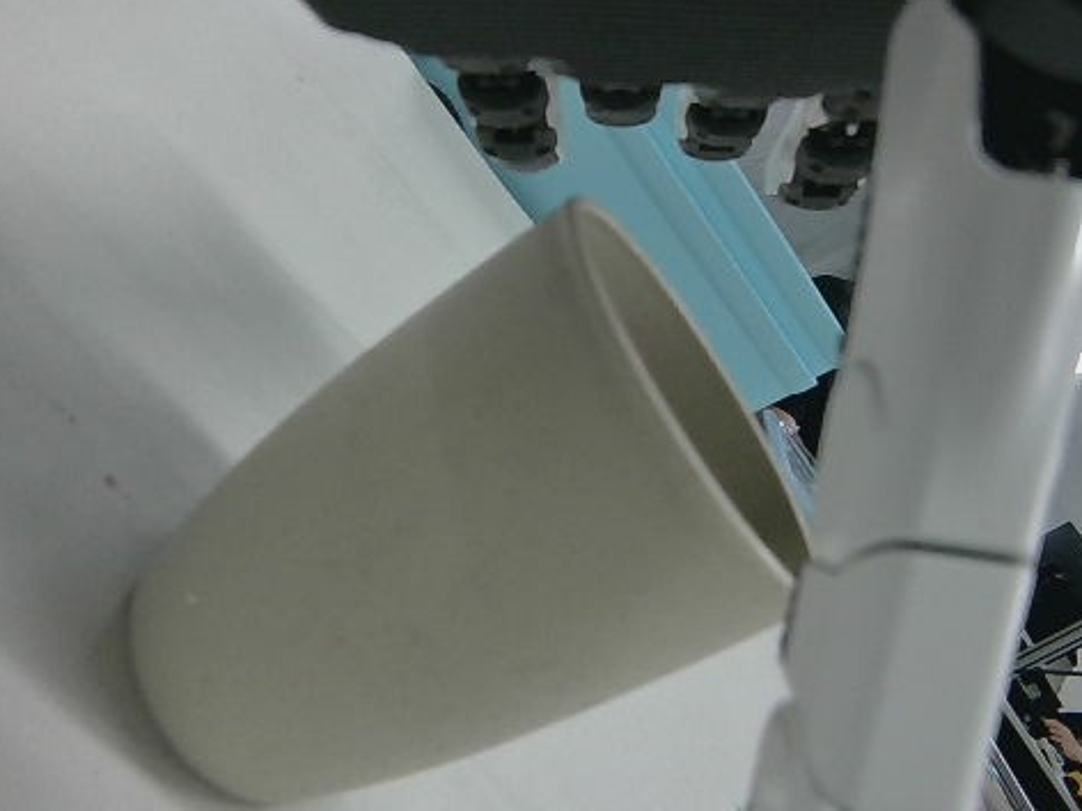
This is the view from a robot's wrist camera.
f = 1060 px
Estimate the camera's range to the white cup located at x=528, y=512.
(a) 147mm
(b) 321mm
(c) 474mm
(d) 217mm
a
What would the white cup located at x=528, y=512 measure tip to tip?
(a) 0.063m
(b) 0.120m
b
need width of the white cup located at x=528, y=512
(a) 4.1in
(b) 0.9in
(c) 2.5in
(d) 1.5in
c
